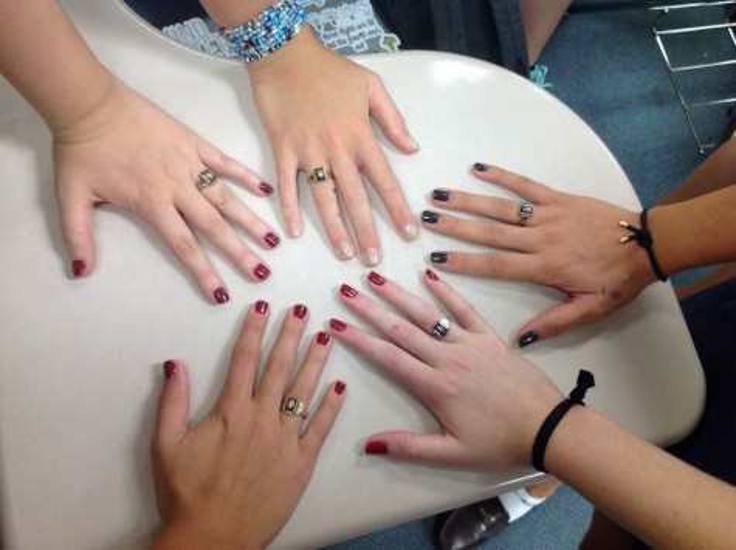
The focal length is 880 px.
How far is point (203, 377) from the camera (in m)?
0.652
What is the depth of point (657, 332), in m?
0.698
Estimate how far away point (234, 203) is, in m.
0.699
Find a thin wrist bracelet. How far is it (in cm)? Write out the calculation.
Pixel: (558, 415)
Edge pixels: (532, 465), (589, 372)
Apparent size = sqrt((589 - 532)**2 + (465 - 372)**2) = 109 px
Physical size ~ 8.0 cm
Depth = focal length * physical size / apparent size = 880 * 8.0 / 109 = 64.6 cm
